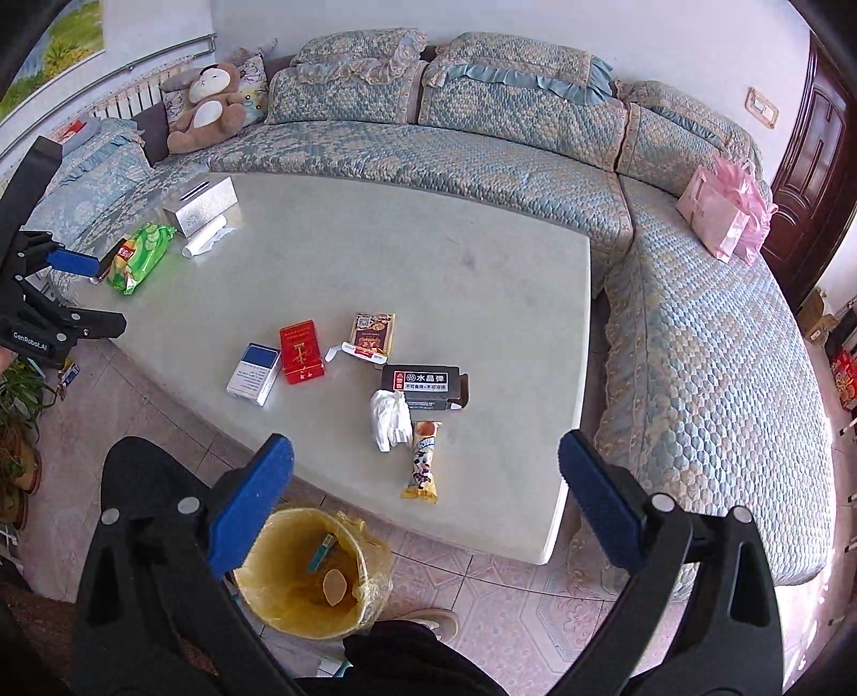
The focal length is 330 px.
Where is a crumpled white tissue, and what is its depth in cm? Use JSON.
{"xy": [390, 418], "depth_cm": 36.8}
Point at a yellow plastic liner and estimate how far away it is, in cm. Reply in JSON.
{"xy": [300, 579], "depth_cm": 54.5}
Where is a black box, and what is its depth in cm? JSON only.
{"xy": [426, 383], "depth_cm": 41.6}
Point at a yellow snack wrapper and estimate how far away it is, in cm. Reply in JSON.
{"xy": [422, 463], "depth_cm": 34.9}
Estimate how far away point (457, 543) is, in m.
0.328
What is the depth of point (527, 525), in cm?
33.6
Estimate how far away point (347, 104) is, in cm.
129.3
